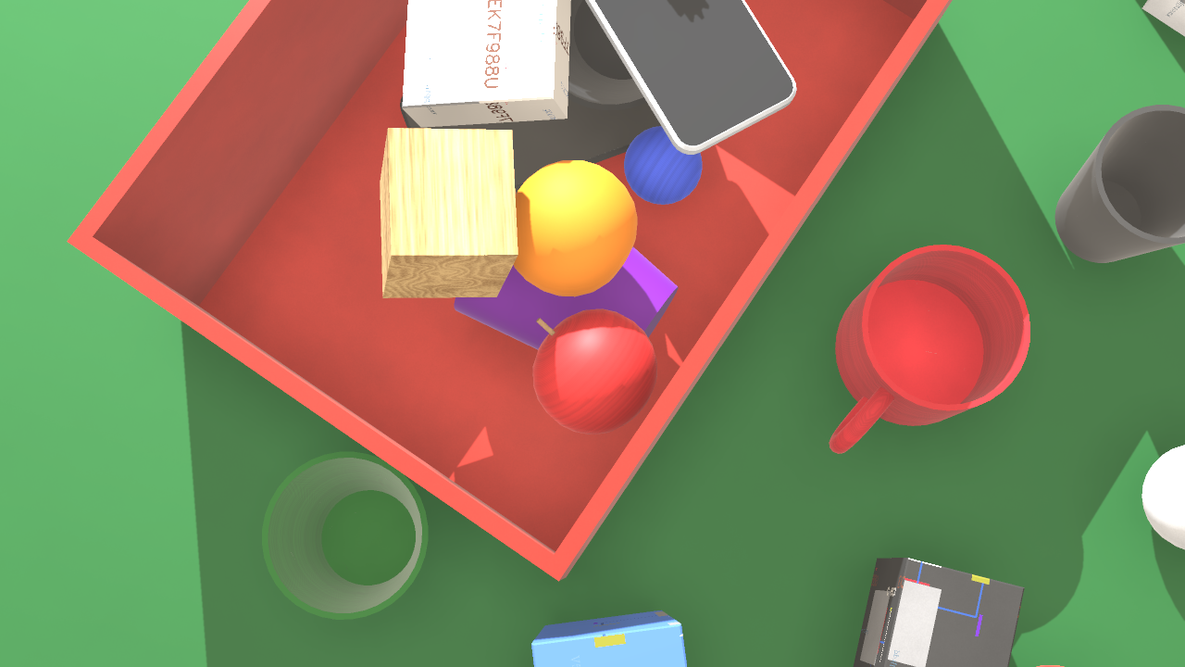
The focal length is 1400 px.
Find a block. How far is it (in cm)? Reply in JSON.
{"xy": [447, 212], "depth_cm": 61.3}
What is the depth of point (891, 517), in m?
0.760
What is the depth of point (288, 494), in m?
0.694
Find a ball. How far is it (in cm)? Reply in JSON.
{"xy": [660, 168], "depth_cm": 74.6}
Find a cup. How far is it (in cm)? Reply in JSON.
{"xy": [344, 535], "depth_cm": 75.5}
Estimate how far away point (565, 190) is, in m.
0.637
